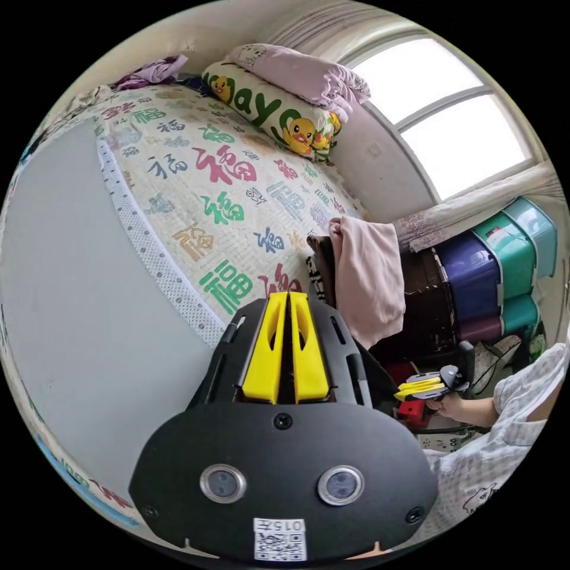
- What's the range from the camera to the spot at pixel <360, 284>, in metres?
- Approximately 0.407 metres.
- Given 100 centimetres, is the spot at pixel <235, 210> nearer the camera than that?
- Yes
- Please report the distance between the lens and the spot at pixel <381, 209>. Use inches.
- Around 43.0 inches.
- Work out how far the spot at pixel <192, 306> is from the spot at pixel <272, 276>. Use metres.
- It comes to 0.208 metres.
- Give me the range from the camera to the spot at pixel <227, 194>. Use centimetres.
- The depth is 40.5 centimetres.
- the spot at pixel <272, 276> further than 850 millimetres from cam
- No
